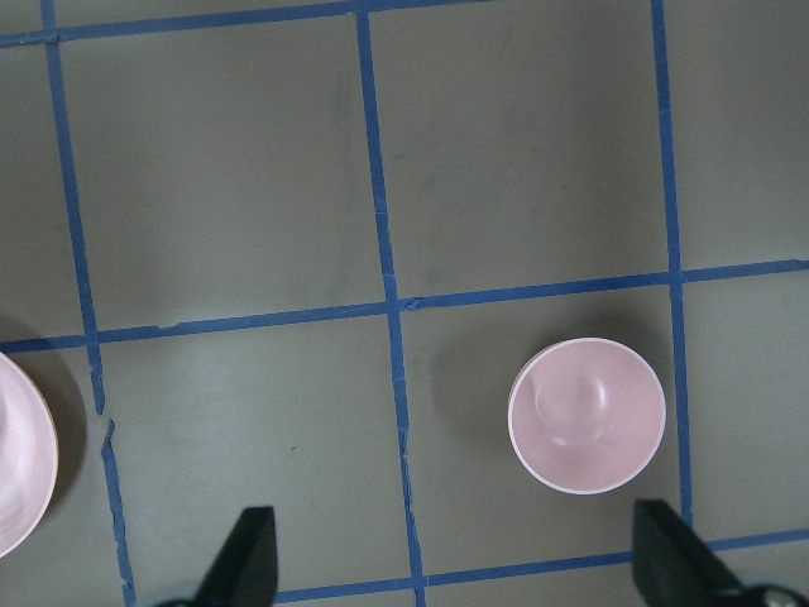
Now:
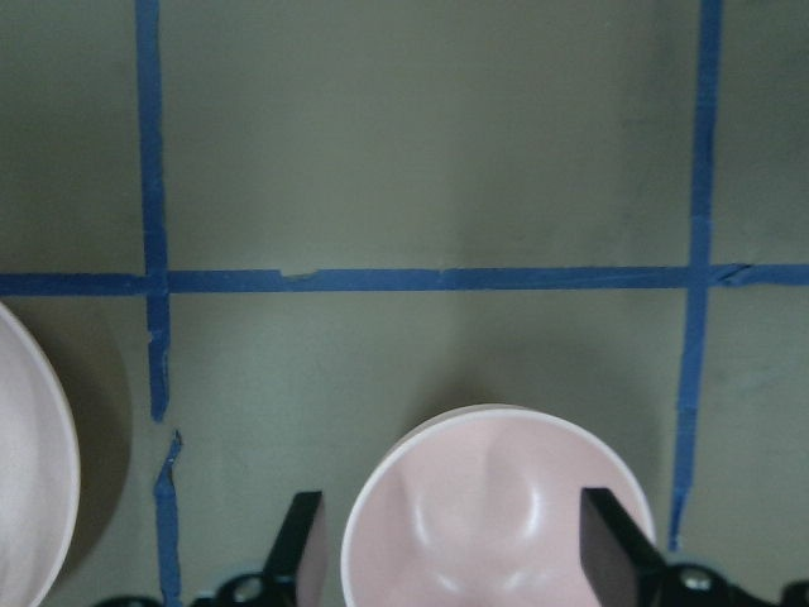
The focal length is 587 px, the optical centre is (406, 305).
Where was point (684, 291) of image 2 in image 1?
[385, 315]
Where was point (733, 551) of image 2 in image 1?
[438, 461]
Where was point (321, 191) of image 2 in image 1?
[176, 281]
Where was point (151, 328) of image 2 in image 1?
[90, 363]
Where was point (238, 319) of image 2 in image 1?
[138, 354]
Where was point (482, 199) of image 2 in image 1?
[265, 276]
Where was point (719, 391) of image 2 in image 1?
[415, 369]
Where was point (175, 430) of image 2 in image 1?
[110, 419]
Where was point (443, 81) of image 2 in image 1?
[235, 216]
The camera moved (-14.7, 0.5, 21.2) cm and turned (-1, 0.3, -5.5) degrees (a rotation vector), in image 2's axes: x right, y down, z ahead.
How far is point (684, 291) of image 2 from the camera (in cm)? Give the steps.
In image 1: (385, 315)
Lens distortion: small
Corrected for the turn = (385, 315) rotated by (1, -0.3, 5.5) degrees = (382, 303)
Disparity in x = 382 - 684 = -302 px
Pixels from centre = 382 - 406 = -24 px
Depth = (focal length * move right - pixels from centre * move ahead) / disparity = (587 * (-14.7) - (-24) * 21.2) / (-302) = (-8628.9 - (-508.8)) / (-302) = -8120.1 / (-302) = 26.9 cm
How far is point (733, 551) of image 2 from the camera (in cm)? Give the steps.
In image 1: (438, 461)
Lens distortion: small
Corrected for the turn = (438, 461) rotated by (1, -0.3, 5.5) degrees = (420, 452)
Disparity in x = 420 - 733 = -313 px
Pixels from centre = 420 - 406 = 14 px
Depth = (focal length * move right - pixels from centre * move ahead) / disparity = (587 * (-14.7) - 14 * 21.2) / (-313) = (-8628.9 - 296.8) / (-313) = -8925.7 / (-313) = 28.5 cm
